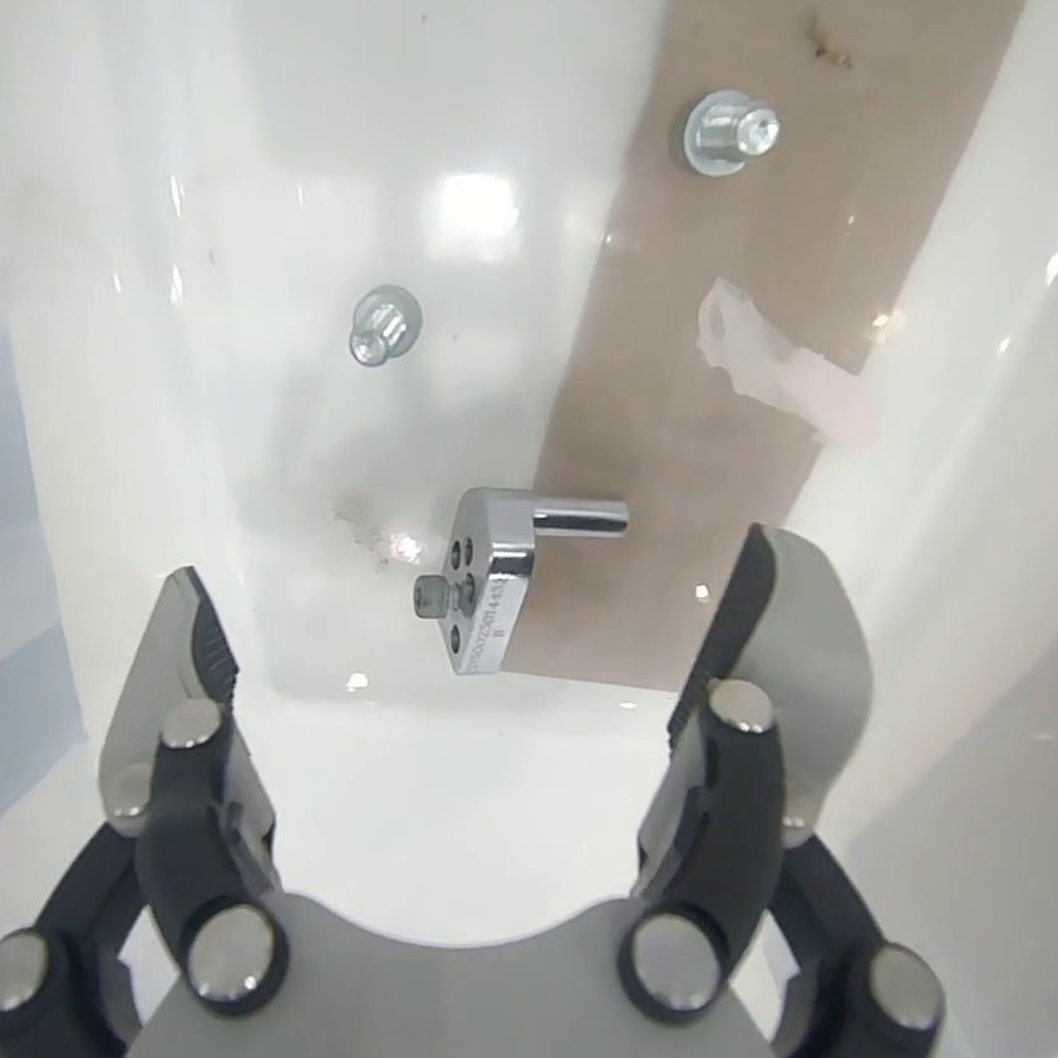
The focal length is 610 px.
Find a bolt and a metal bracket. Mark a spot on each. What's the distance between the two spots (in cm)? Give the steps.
Bolt: at (383, 329), depth ≈ 11.7 cm
Metal bracket: at (502, 540), depth ≈ 12.6 cm
Gap in the image plane ≈ 4.7 cm
Depth gap = 12.6 - 11.7 = 0.9 cm
Total distance = √(gap in the image plane² + depth gap²) = √(4.7² + 0.9²) = 4.8 cm
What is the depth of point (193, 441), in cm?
13.5
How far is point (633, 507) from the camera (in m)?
0.14
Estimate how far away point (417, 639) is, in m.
0.17
